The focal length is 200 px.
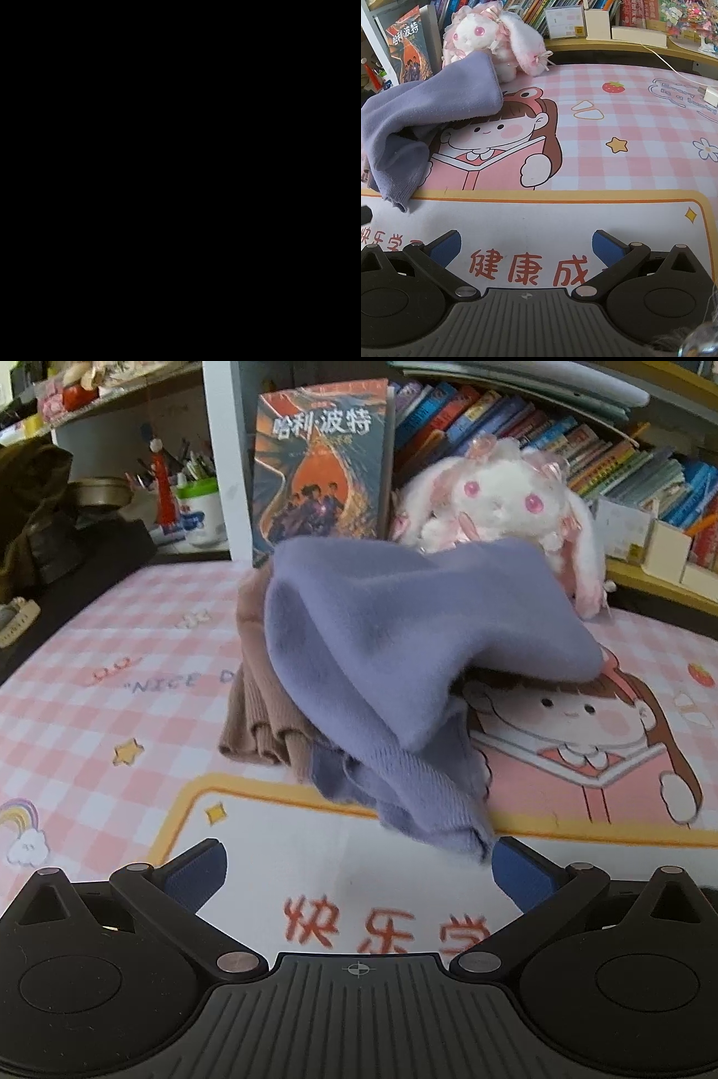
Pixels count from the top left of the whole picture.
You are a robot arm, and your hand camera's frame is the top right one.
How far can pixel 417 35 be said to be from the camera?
0.32 metres

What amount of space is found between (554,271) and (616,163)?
0.401 feet

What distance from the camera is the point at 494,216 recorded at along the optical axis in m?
0.19

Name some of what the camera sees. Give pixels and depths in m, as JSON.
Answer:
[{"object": "purple garment", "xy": [422, 110], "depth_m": 0.214}, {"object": "mat", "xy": [628, 123], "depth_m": 0.234}]

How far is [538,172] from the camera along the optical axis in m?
0.21

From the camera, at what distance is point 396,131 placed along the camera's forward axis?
20.5 cm

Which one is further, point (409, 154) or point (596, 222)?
point (409, 154)

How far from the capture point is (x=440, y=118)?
0.765 ft

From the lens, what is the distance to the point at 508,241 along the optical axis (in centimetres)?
17.0

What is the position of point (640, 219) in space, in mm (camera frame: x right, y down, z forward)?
(88, 34, 160)

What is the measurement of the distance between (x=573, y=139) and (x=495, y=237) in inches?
5.40

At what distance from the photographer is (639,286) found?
5.4 centimetres

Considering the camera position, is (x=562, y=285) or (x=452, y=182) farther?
(x=452, y=182)

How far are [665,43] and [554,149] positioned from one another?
359 mm

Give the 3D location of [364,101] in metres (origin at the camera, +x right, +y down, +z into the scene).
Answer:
(-0.606, -0.280, 0.484)

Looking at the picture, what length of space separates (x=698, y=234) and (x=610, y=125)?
160 mm

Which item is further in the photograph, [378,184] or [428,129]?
[428,129]

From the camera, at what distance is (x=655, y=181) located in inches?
7.04
